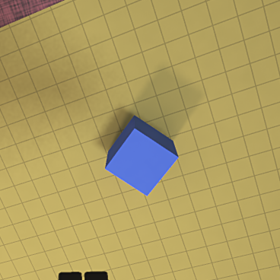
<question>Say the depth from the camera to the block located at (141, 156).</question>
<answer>10.7 inches</answer>
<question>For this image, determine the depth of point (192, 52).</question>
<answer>11.3 inches</answer>
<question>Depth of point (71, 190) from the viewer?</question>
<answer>12.6 inches</answer>
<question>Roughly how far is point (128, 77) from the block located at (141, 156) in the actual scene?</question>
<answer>2.5 inches</answer>
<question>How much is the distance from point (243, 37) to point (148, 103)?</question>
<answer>3.2 inches</answer>
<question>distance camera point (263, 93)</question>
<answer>11.8 inches</answer>
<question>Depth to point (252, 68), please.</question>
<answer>11.5 inches</answer>
